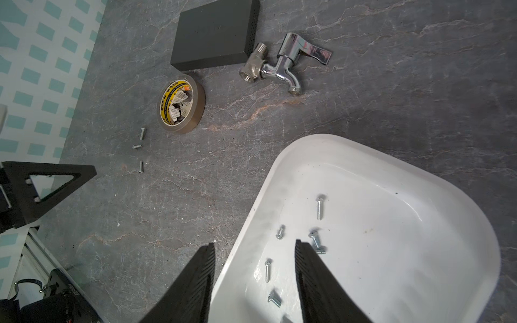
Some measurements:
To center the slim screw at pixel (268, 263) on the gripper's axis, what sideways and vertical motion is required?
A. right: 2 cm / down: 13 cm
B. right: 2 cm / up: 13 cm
A.

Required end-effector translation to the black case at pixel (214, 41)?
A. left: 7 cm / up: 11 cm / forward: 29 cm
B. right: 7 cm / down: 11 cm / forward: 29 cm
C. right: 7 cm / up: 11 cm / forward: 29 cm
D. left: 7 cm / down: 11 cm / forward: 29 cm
A.

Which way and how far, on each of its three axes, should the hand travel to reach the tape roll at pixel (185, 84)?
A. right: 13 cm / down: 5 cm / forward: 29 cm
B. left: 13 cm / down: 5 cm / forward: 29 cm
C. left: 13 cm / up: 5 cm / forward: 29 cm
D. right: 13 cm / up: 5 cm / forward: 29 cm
C.

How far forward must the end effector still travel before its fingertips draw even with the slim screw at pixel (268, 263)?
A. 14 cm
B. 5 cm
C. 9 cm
C.

